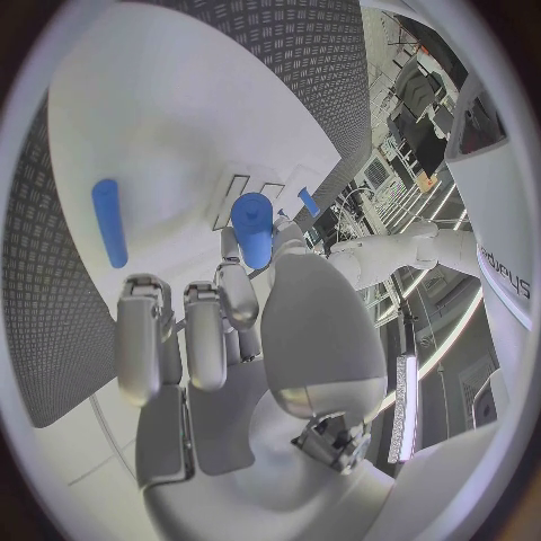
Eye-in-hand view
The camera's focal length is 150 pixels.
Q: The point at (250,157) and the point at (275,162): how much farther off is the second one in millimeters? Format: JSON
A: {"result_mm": 28}
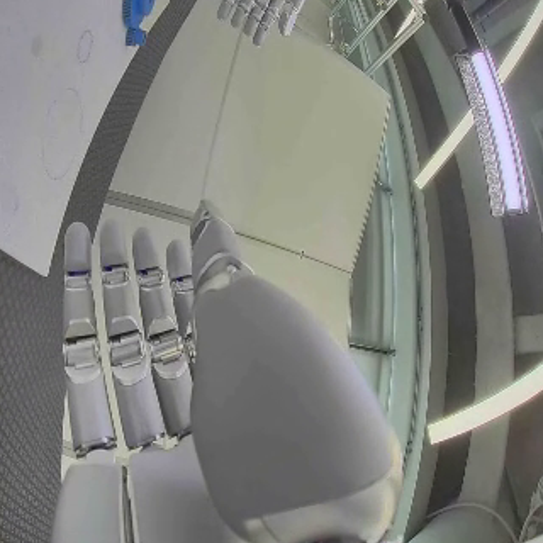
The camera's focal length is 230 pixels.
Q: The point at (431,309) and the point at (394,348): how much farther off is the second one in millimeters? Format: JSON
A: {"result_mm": 402}
